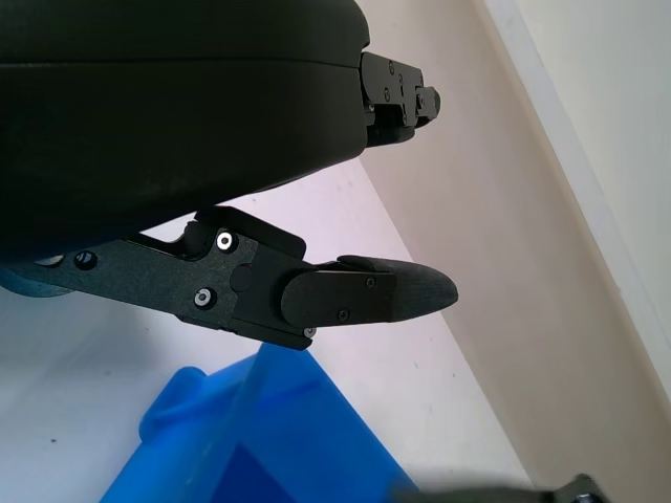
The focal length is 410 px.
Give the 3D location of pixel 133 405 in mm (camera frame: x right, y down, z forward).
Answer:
(-93, 73, 189)

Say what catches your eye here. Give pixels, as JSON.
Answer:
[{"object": "tray", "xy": [263, 445]}]

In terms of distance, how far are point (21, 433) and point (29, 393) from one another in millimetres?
14

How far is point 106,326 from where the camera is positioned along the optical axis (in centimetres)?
19.1

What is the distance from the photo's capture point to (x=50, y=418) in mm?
162

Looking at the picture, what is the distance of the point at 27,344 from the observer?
0.537 ft

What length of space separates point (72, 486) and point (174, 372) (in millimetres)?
62

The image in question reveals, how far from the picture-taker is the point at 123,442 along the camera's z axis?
0.591 ft

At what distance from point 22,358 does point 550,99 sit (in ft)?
1.81

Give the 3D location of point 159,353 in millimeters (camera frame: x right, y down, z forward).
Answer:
(-89, 54, 208)

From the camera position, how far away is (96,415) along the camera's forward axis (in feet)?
0.57

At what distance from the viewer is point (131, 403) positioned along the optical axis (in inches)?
7.42

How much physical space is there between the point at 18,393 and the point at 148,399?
0.174 ft

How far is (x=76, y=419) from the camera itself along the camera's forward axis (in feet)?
0.55

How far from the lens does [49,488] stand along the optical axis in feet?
0.51
